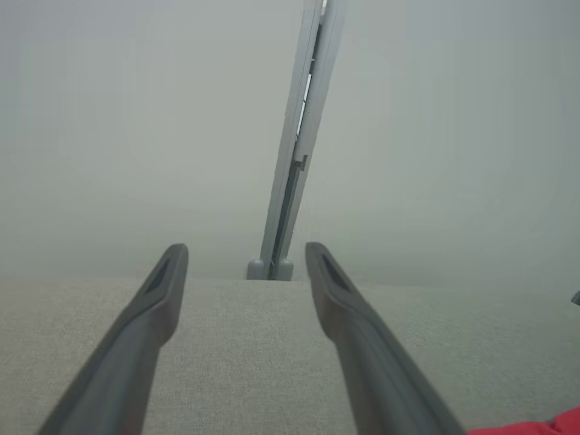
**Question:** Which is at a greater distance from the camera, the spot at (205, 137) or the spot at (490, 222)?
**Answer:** the spot at (490, 222)

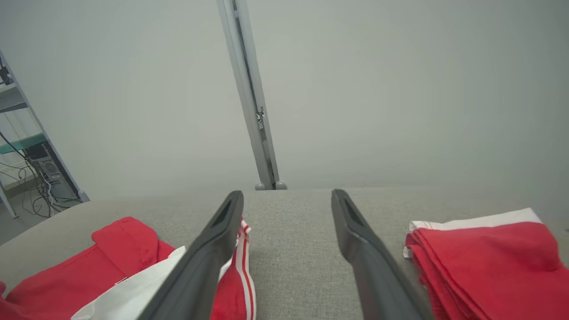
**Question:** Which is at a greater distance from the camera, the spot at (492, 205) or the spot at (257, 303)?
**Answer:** the spot at (492, 205)

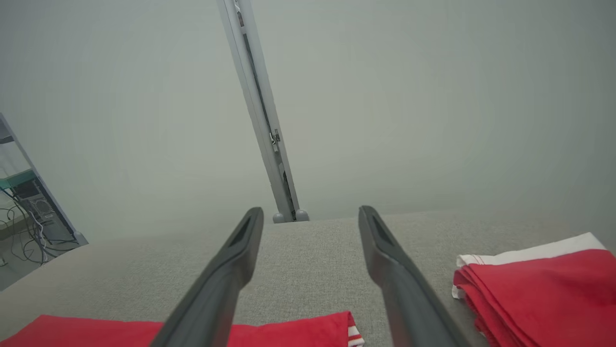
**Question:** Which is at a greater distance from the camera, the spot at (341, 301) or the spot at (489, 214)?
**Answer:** the spot at (489, 214)

